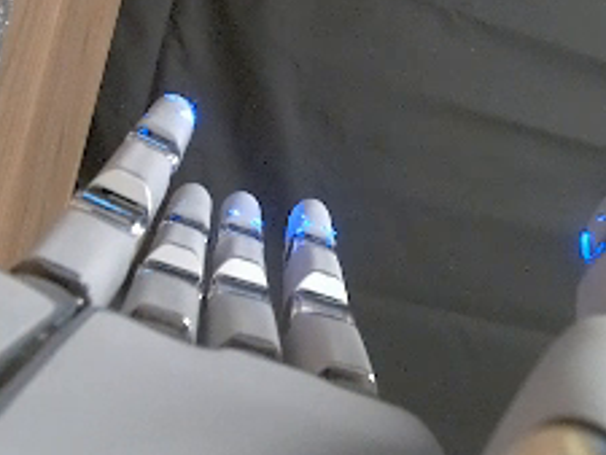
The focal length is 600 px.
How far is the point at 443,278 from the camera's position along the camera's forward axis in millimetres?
656

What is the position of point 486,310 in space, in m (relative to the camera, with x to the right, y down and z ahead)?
(0.205, 0.085, 0.667)

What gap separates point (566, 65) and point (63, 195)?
1.767ft

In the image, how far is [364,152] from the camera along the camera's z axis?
0.63 metres

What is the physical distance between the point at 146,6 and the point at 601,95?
1.632 feet

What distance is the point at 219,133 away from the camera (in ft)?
1.99

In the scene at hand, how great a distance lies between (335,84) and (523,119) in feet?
0.70

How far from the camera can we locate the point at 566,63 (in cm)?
65.0

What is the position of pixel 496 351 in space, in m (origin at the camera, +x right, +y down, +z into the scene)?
(0.219, 0.127, 0.674)

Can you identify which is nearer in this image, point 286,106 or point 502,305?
point 286,106

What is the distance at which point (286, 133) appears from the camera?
0.61m

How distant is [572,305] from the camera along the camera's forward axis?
0.68 m

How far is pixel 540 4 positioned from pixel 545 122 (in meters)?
0.12

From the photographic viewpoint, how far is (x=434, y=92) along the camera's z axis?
2.072ft

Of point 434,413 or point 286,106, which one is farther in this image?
point 434,413

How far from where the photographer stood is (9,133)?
0.38 m

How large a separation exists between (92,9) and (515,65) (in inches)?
16.97

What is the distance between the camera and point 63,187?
0.55 metres

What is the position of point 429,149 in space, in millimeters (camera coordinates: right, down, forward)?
(136, -78, 638)
